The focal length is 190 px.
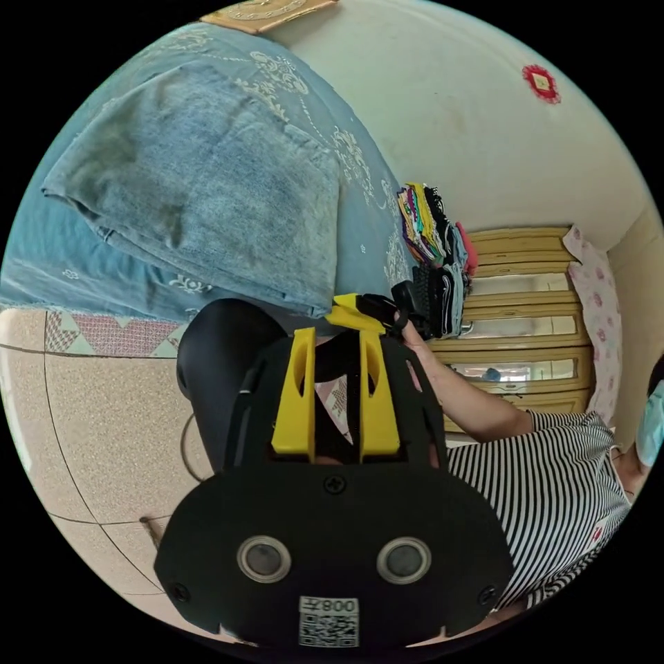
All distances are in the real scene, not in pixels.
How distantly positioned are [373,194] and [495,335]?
2.097m

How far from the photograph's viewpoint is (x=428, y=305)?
131.7 centimetres

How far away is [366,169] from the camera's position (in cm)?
77.4

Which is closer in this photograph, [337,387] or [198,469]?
[198,469]

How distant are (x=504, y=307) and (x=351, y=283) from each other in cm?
229.6

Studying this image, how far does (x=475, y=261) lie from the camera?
1.547m

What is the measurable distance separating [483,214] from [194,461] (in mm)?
3322

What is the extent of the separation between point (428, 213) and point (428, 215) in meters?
0.019

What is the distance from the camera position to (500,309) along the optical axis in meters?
1.768

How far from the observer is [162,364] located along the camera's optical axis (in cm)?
71.0

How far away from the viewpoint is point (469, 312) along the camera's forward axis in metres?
1.968

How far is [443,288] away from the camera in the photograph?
1.284m

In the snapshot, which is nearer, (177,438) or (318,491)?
(318,491)

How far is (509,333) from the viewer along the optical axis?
1733mm

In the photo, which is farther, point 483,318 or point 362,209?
point 483,318

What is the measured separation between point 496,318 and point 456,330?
1.155 m

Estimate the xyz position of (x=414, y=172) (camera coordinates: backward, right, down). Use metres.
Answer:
(-1.214, 0.670, -1.421)

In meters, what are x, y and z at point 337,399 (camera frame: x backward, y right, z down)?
(-1.794, 0.006, 0.578)

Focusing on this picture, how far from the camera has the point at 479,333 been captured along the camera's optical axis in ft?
6.385

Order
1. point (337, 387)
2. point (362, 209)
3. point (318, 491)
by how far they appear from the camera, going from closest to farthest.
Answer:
point (318, 491)
point (362, 209)
point (337, 387)

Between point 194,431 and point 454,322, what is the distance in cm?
178.5

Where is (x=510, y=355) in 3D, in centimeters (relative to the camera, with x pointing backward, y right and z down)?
(-168.3, 200.4, 19.0)

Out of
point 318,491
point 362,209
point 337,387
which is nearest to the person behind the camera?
point 318,491
